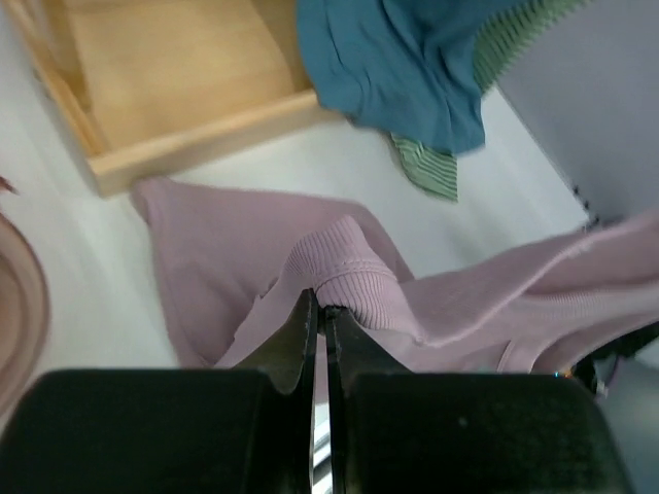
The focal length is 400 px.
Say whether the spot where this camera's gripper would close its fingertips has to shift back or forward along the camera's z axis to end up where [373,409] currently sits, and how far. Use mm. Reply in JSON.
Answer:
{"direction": "back", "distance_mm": 116}

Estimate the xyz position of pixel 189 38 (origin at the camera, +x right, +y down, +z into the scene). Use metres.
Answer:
(-0.172, -0.258, 0.483)

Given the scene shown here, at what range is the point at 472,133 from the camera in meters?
0.57

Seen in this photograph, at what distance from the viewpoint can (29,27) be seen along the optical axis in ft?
1.21

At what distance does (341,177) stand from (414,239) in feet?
0.39

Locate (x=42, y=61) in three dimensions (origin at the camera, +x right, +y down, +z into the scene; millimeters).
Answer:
(-262, -172, 361)

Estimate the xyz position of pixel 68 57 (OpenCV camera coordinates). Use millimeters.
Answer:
(-226, -167, 342)

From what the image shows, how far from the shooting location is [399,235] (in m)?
0.50

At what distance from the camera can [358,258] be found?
0.14 m

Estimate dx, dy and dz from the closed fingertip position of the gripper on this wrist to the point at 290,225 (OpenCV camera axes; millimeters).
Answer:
(-43, -47, 301)

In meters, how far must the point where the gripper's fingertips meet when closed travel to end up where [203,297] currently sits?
0.27

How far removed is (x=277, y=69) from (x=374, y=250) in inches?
10.45

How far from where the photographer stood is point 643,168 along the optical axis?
2.032ft

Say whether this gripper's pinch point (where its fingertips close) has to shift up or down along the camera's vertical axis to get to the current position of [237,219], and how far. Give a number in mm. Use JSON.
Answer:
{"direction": "up", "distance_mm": 53}

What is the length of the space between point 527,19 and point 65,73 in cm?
48.6

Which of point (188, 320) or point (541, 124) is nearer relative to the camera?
point (188, 320)

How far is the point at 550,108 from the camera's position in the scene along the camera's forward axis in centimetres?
67.2

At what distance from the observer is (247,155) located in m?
0.46

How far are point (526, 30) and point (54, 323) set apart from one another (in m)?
0.58

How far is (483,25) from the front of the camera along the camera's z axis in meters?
0.44

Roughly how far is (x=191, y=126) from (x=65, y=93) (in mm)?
121

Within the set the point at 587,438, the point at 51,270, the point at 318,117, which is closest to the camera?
the point at 587,438

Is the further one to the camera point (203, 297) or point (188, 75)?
point (188, 75)

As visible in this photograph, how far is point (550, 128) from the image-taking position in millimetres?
681

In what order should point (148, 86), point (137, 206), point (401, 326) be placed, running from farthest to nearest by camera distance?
point (148, 86) > point (137, 206) > point (401, 326)

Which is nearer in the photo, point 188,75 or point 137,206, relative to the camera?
point 137,206

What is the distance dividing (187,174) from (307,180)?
0.14 metres
